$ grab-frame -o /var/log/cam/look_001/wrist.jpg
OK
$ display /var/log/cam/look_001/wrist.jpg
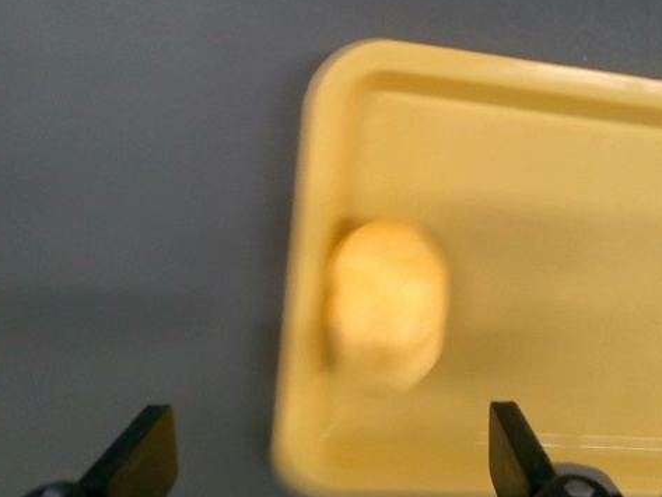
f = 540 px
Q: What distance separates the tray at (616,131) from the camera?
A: 30.4 cm.
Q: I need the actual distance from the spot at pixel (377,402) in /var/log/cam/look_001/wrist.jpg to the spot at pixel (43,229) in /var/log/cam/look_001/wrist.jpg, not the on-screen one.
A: 22.2 cm.
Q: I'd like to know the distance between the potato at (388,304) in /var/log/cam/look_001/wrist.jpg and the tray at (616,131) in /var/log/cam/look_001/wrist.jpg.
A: 17.1 cm.
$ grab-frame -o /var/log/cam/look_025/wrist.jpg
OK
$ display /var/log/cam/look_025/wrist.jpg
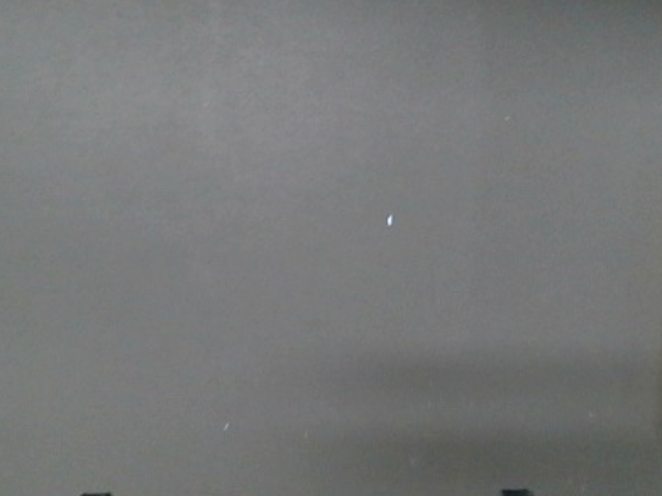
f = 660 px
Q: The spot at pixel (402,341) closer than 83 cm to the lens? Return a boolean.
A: True
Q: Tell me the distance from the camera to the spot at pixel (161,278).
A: 53.7 cm.
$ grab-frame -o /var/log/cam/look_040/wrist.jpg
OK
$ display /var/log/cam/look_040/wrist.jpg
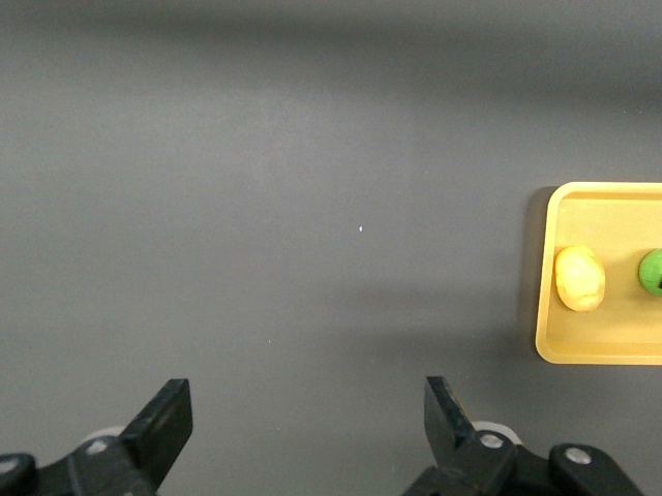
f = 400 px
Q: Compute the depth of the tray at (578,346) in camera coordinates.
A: 60.0 cm.
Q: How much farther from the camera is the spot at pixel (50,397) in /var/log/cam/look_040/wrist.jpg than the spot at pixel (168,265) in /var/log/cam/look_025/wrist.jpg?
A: 9.2 cm.
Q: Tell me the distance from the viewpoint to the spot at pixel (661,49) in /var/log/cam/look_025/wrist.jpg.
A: 51.1 cm.
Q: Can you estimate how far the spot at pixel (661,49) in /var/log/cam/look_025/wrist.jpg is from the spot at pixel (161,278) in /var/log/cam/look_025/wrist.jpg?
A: 43.5 cm.
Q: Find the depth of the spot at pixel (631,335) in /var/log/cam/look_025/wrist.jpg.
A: 53.1 cm.
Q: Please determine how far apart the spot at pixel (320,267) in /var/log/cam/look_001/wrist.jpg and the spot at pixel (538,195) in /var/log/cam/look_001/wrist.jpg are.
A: 13.6 cm.
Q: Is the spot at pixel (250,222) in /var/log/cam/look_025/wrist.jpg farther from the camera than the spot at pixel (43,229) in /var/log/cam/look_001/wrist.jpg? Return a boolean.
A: True
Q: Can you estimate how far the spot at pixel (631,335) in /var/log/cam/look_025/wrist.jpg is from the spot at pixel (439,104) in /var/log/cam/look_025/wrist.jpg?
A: 24.7 cm.
